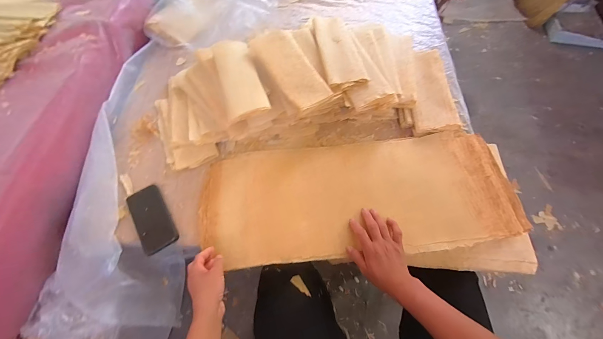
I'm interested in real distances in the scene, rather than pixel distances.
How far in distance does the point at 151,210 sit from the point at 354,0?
0.997 m

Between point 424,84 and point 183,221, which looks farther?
point 424,84

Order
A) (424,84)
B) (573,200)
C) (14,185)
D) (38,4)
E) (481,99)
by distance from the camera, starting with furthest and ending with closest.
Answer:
1. (481,99)
2. (573,200)
3. (38,4)
4. (424,84)
5. (14,185)

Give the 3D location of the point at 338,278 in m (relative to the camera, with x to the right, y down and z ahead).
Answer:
(0.141, 0.414, 1.014)

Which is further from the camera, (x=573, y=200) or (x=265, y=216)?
(x=573, y=200)

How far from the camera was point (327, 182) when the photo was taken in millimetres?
633

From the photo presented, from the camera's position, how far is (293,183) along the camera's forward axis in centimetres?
63.3

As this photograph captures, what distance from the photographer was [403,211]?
614mm

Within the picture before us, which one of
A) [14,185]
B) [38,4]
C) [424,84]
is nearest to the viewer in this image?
[14,185]

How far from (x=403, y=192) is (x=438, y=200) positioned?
0.267 feet

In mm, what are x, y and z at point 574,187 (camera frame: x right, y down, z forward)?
(1206, 78, 1179)

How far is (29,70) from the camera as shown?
0.707 m

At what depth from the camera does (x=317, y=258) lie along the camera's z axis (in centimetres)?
56.8

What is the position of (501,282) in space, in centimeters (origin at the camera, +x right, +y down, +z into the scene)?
(74.2, 42.0, 99.2)

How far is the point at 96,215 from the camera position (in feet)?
2.060

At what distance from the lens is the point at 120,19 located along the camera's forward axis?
0.801 metres

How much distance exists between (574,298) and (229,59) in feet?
4.666

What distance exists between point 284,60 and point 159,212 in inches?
19.24

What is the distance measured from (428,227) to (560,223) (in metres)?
0.927

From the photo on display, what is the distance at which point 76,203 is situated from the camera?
2.107ft

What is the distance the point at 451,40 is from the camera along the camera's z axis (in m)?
1.753

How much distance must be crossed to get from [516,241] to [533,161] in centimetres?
87.7

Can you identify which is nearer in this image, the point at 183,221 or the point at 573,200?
the point at 183,221
